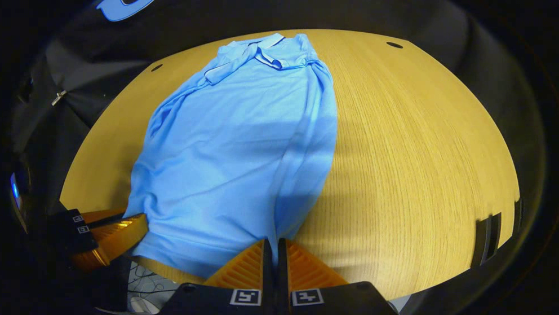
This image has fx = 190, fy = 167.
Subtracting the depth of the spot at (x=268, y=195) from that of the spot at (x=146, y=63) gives 0.407 meters.
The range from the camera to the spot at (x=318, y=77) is 0.256 meters.
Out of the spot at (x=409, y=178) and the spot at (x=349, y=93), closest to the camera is the spot at (x=409, y=178).
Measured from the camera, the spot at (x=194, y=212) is 0.156 meters away.
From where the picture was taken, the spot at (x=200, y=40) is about 0.529 meters away.
